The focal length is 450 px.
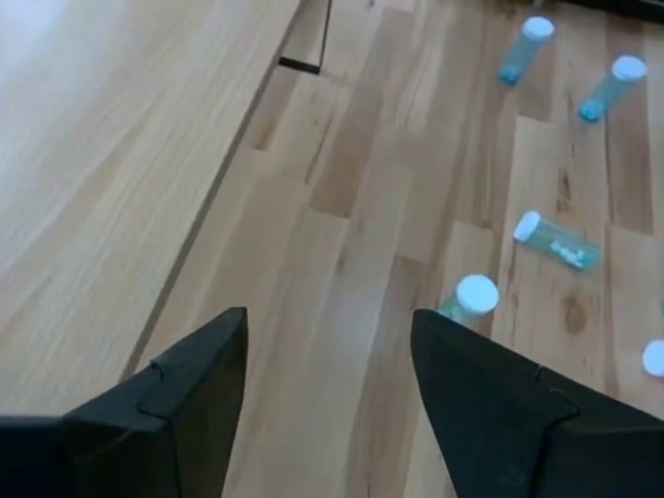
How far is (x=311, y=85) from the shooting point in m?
0.454

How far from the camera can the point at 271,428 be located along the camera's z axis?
311 mm

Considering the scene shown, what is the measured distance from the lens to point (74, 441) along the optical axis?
1.28 inches

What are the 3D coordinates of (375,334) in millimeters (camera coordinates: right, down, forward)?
(33, 66, 350)

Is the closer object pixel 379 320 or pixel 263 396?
pixel 263 396

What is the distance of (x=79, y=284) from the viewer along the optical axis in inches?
7.50

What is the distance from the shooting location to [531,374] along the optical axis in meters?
0.075

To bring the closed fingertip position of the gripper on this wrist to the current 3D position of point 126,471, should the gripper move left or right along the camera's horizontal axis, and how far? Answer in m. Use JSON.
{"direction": "left", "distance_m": 0.021}

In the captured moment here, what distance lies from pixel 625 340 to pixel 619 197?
0.461ft

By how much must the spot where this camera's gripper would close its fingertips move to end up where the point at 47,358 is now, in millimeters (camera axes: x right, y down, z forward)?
(-119, 26, 66)

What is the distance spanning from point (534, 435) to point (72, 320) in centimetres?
18.3

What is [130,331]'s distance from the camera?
0.185 meters

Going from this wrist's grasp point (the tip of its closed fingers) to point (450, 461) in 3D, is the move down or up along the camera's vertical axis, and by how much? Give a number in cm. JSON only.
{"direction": "down", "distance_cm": 2.2}

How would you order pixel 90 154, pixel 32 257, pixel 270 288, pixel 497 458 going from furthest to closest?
pixel 270 288 > pixel 90 154 > pixel 32 257 > pixel 497 458

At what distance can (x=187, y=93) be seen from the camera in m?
0.244

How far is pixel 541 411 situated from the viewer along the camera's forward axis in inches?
2.51

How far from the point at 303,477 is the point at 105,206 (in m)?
0.218

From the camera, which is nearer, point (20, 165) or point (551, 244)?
point (20, 165)

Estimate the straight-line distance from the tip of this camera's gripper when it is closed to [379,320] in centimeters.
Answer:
25.1

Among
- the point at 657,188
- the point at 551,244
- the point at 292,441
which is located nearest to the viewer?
the point at 292,441

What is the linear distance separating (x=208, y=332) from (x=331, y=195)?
1.049ft

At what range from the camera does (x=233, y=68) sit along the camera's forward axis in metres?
0.255

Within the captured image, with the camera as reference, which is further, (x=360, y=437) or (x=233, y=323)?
(x=360, y=437)

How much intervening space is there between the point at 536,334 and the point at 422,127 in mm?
214

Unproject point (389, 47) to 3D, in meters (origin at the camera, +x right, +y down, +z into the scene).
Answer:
(0.061, -0.217, 0.490)

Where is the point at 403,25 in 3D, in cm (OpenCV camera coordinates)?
(7.8, -25.0, 50.8)

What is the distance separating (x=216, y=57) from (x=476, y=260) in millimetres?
260
